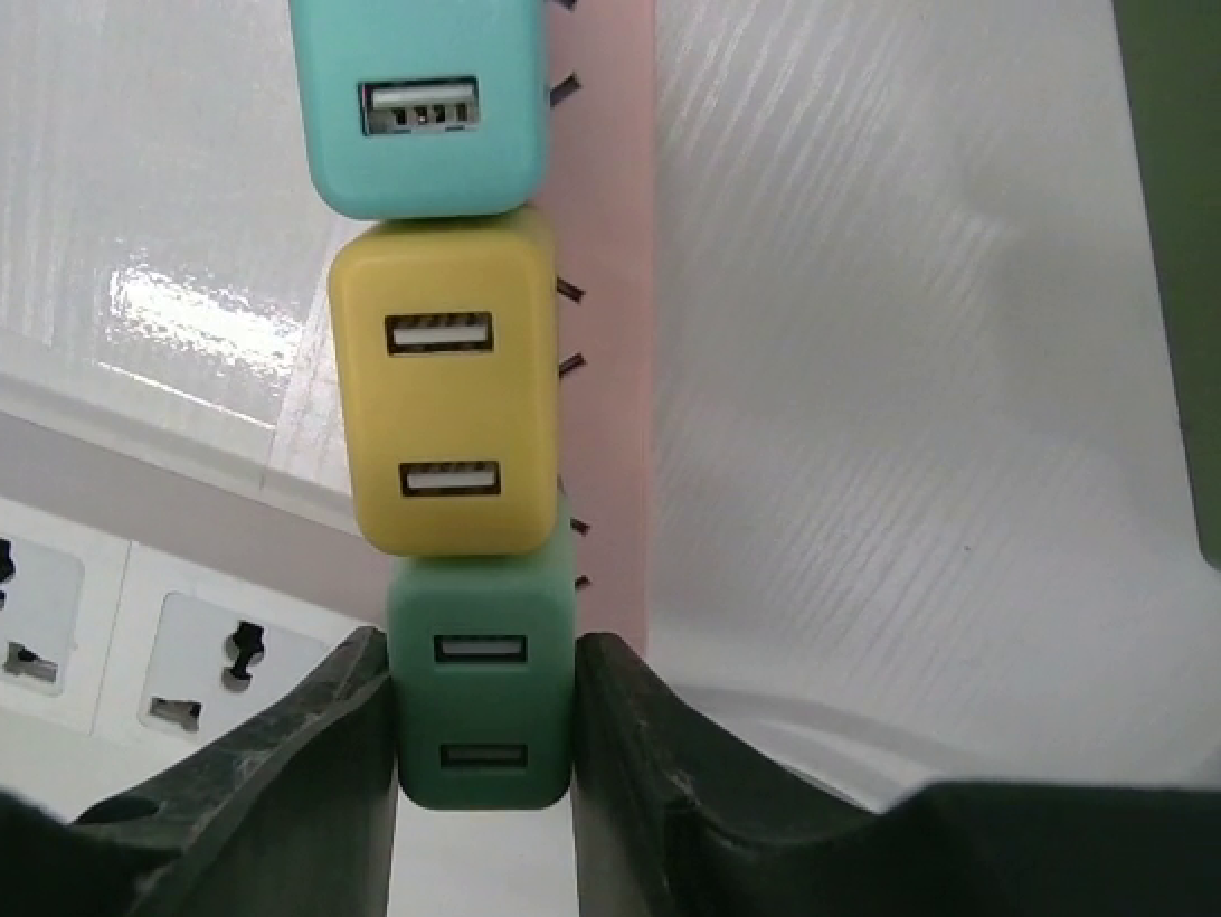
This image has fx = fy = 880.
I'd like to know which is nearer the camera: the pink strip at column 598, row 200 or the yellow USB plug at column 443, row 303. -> the yellow USB plug
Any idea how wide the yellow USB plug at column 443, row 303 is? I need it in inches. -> approximately 1.0 in
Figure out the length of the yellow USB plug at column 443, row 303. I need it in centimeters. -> approximately 3.9 cm
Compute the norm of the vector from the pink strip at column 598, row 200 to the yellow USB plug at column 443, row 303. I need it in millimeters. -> approximately 48 mm
